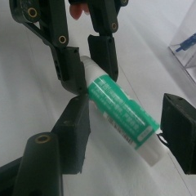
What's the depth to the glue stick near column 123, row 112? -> 122 mm
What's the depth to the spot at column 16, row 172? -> 63 mm
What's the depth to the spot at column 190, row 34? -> 198 mm
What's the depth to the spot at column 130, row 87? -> 196 mm
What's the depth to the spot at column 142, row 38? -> 242 mm
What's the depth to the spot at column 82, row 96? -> 95 mm
